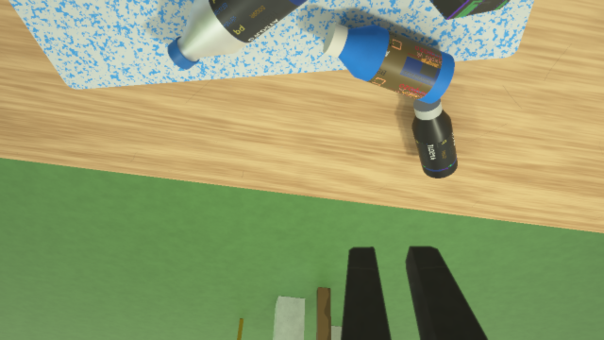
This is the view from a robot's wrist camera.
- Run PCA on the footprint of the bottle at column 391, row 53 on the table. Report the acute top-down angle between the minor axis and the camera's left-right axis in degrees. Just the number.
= 71
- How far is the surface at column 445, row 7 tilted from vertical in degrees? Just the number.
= 52
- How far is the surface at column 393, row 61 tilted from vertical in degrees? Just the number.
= 61
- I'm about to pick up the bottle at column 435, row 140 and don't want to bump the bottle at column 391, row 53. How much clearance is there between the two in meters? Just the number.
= 0.013
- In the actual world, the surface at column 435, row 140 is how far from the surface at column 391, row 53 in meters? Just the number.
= 0.135
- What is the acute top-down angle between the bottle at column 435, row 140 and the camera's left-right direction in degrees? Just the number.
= 68
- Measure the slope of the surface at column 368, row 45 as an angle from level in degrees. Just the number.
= 50
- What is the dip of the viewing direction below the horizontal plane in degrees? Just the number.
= 41
